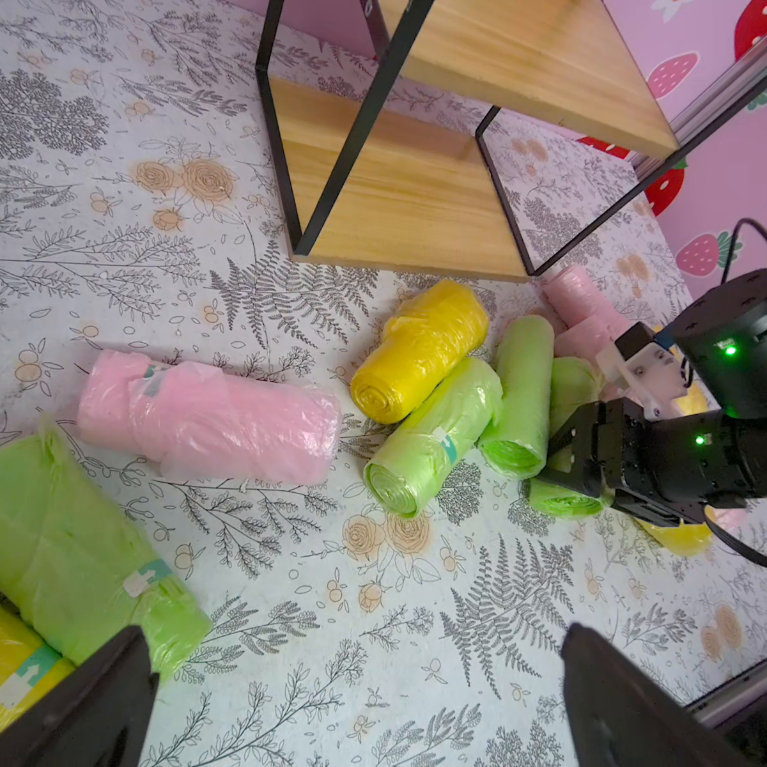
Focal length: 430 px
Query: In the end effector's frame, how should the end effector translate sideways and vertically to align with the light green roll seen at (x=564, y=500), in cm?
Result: right by 17.2 cm, down by 15.2 cm
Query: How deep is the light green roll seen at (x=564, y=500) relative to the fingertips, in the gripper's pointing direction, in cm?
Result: around 23.0 cm
